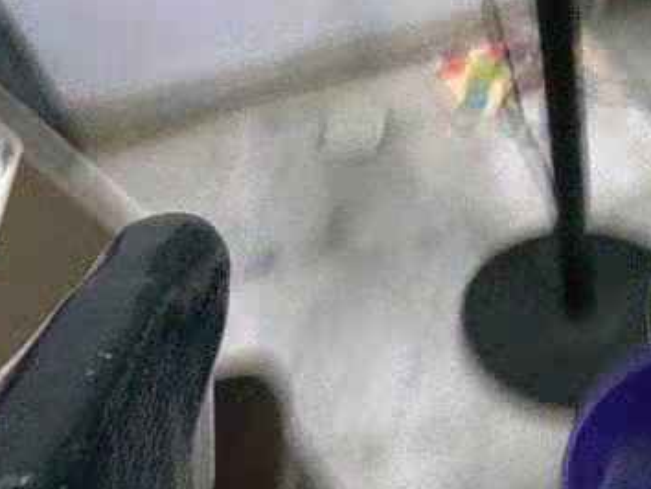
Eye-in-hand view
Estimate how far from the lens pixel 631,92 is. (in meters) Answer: 1.134 meters.
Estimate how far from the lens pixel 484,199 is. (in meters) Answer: 1.061 meters.
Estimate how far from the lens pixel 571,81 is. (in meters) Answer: 0.664 meters.
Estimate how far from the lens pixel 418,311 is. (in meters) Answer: 0.960 meters.
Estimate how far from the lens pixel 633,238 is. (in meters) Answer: 0.931 meters.
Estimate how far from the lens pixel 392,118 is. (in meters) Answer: 1.237 meters.
